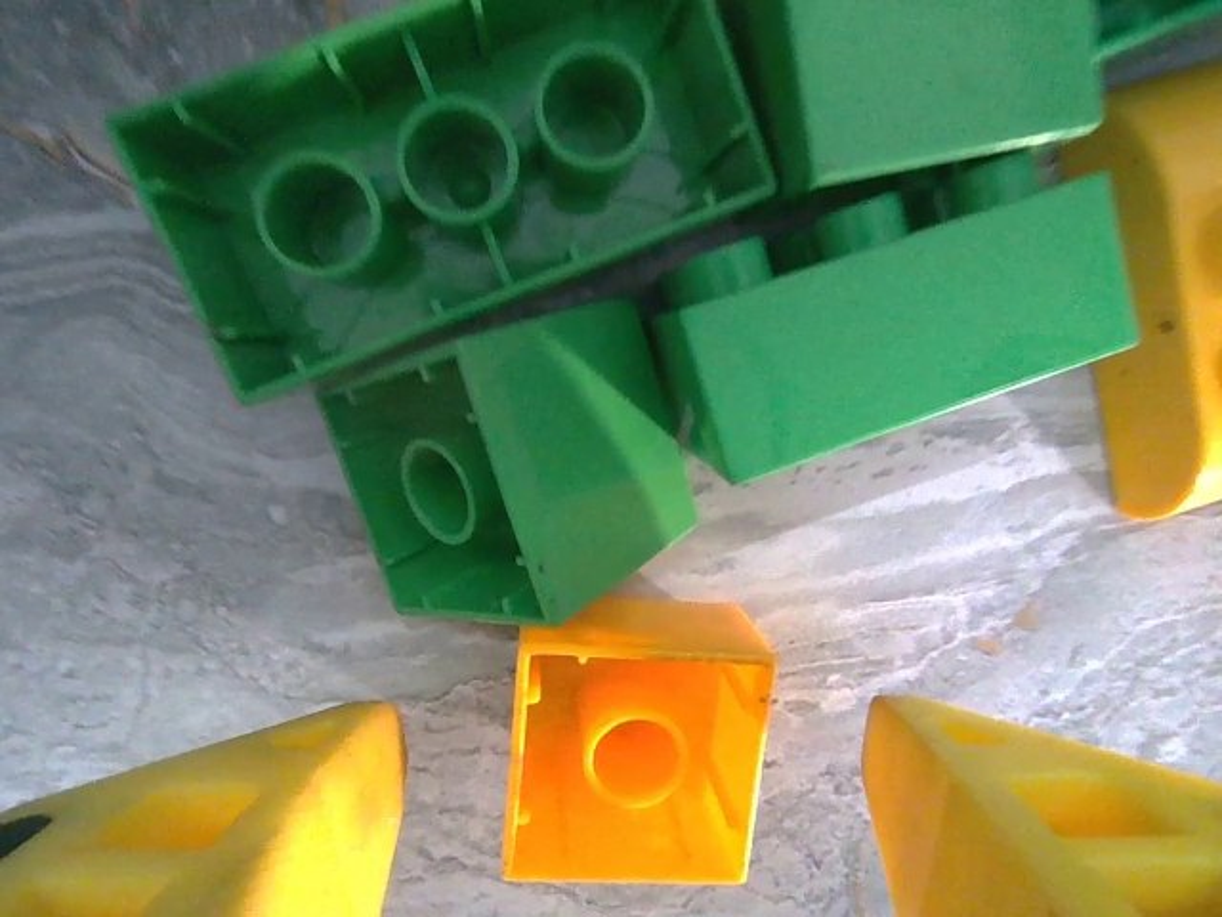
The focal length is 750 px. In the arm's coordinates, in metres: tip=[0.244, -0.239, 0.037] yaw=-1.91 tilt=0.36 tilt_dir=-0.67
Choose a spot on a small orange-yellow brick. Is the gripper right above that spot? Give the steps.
Small orange-yellow brick: at (634, 767)
Going straight down, the gripper lands at: (629, 737)
Gap right in the image ≈ 0.001 m
Gap up in the image ≈ -0.005 m
Image right, in the arm's axes = (cos(yaw), sin(yaw)) = (cos(-1.91), sin(-1.91)) = (-0.333, -0.943)
Image up, in the arm's axes = (-sin(yaw), cos(yaw)) = (0.943, -0.333)
Move = gap right × image right + gap up × image up = 0.001 × (-0.333, -0.943) + (-0.005) × (0.943, -0.333) = (-0.005, 0.001) m
Goal = tip + move = (0.244, -0.239) + (-0.005, 0.001) = (0.239, -0.238) m
Distance to move = √((-0.005)² + 0.001²) = 0.005 m
Lined up (within 0.02 m)? 0.005 < 0.02, so yes
